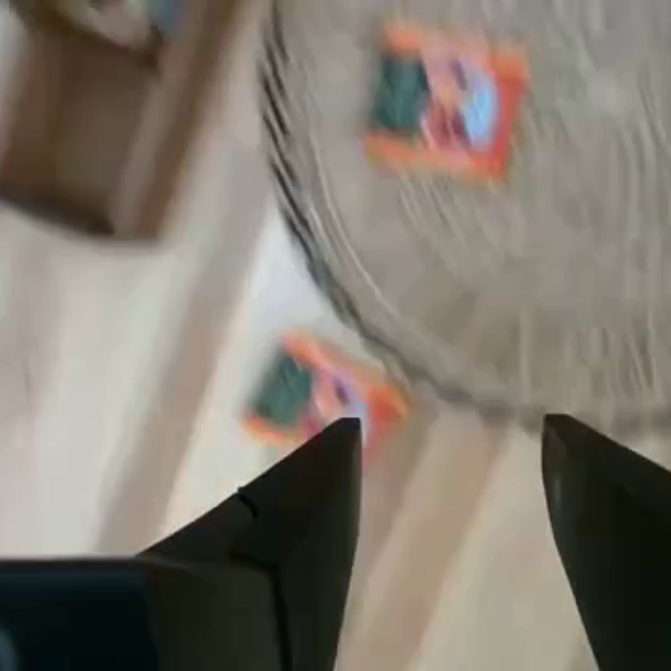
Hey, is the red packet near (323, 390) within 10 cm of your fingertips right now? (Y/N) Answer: N
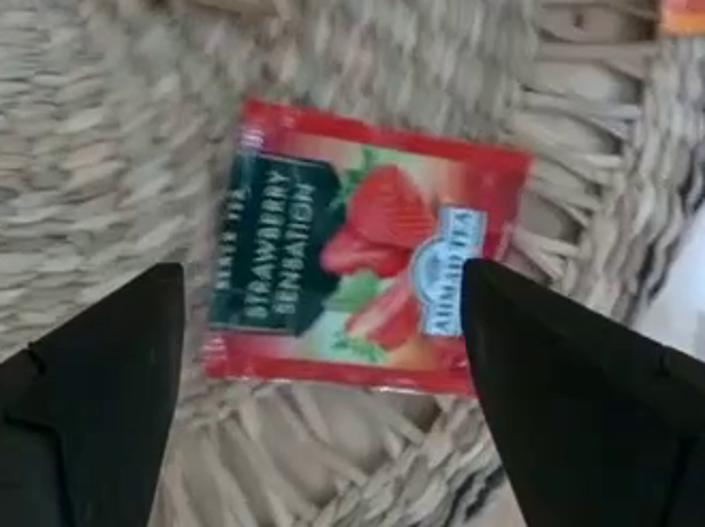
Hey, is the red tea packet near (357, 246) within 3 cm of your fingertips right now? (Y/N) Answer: N
